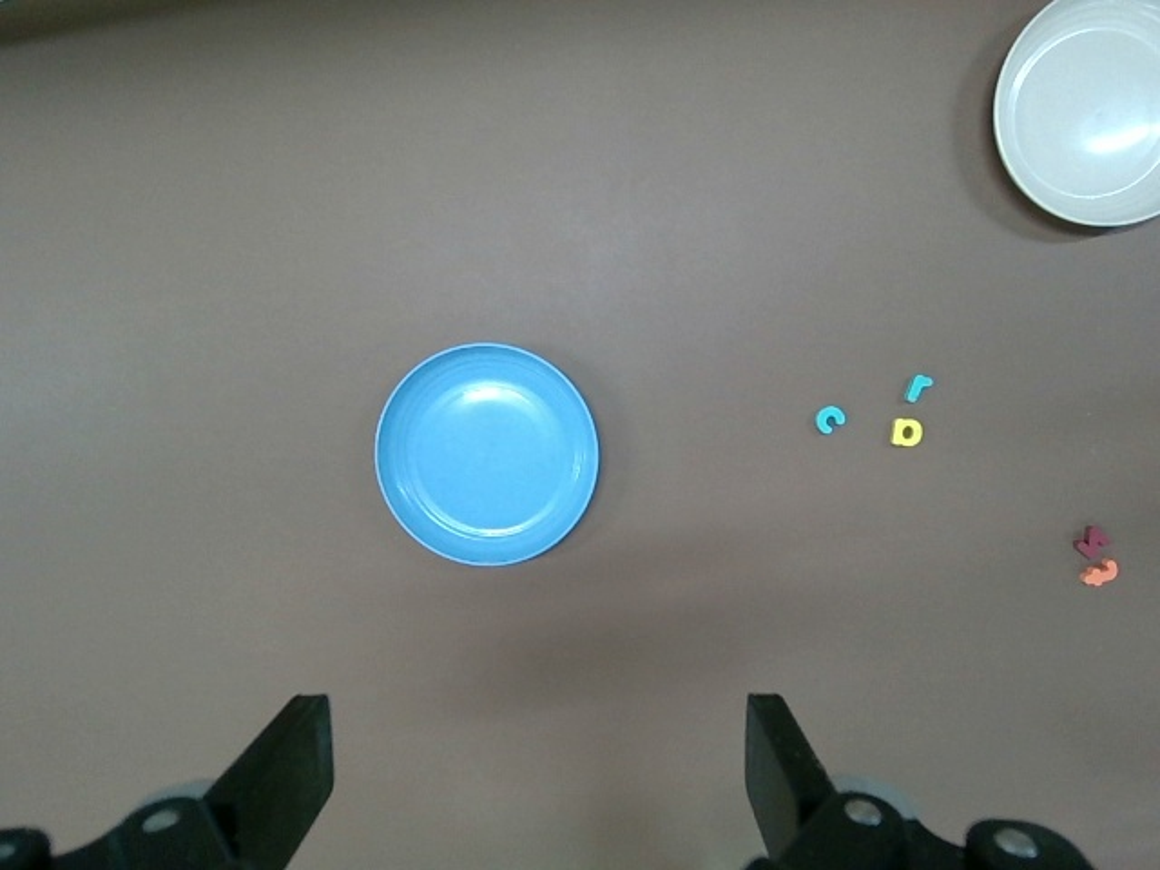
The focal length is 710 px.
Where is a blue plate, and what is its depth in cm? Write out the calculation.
Pixel: (484, 443)
Edge pixels: (376, 454), (597, 454)
Size in the image = 597 - 376 = 221 px
True size ≈ 19.7 cm
Depth = focal length · true size / size in the image = 710 · 19.7 / 221 = 63.3 cm
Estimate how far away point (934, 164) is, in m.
0.61
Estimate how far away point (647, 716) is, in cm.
66.6
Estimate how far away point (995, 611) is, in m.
0.65
